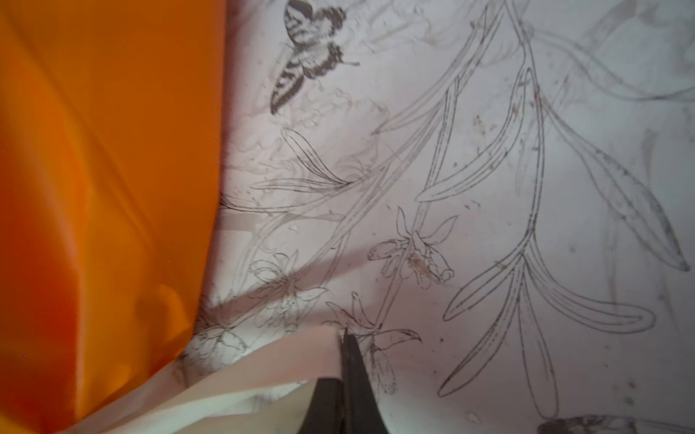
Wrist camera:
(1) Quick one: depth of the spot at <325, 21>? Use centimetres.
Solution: Looks like 17 centimetres.
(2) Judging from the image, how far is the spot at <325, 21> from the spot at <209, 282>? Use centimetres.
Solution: My estimate is 18 centimetres.
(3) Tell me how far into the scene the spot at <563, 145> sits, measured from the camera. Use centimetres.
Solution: It's about 11 centimetres away.
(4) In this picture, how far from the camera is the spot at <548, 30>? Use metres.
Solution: The spot at <548, 30> sits about 0.12 metres away.
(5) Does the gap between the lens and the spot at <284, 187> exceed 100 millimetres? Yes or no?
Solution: yes
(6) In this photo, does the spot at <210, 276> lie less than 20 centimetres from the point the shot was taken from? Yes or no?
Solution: yes
